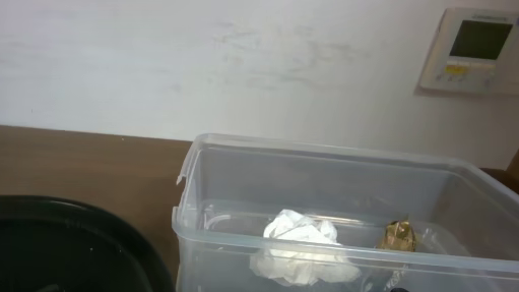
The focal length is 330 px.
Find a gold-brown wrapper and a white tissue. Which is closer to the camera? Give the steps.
Gold-brown wrapper: pixel (400, 238), depth ≈ 36.7 cm
White tissue: pixel (286, 266), depth ≈ 23.2 cm
Depths: 23.2 < 36.7
Closer: white tissue
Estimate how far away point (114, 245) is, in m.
0.348
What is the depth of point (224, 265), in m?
0.233
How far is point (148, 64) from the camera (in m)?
0.558
